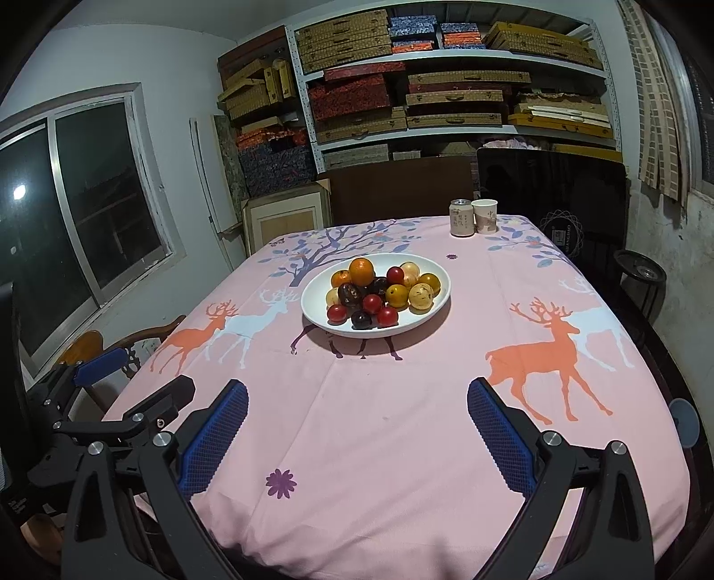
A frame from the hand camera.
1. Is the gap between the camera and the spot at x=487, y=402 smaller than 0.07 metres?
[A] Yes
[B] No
B
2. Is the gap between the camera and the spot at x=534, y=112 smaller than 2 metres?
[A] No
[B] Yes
B
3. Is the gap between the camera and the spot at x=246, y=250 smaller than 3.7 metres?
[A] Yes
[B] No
A
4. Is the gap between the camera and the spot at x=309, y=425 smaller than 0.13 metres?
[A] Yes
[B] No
B
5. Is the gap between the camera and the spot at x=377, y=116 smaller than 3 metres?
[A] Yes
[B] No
A
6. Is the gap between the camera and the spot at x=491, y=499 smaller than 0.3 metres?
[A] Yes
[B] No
A
